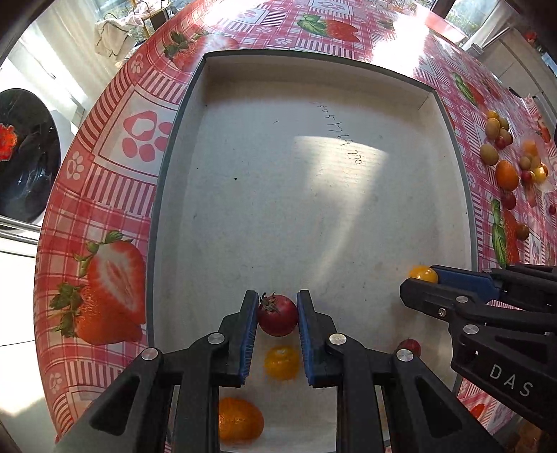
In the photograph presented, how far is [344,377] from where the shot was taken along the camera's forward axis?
0.06 metres

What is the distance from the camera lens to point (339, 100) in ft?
0.53

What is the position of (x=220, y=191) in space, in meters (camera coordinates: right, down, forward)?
(-0.039, -0.024, 0.142)

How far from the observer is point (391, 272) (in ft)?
0.44

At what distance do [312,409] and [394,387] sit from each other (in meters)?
0.10

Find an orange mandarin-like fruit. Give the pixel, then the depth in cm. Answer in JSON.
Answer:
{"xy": [240, 419], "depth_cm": 8.8}

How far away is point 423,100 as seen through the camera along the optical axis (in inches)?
6.01

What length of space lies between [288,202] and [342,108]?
9.7 cm

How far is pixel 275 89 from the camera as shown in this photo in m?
0.16

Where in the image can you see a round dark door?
[23, 157]

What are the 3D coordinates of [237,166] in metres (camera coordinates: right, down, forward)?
(-0.028, -0.042, 0.146)

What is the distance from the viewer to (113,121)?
0.375 ft

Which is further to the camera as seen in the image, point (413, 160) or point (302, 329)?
point (413, 160)

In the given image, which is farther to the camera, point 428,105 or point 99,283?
point 428,105

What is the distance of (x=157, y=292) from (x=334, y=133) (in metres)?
0.16

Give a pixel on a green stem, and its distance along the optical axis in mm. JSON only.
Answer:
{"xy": [268, 303], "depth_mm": 111}

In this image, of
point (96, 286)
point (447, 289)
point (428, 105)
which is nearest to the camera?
point (447, 289)

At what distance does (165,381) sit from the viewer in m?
0.06

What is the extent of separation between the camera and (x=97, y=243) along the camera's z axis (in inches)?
4.54

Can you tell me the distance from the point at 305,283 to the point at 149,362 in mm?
98
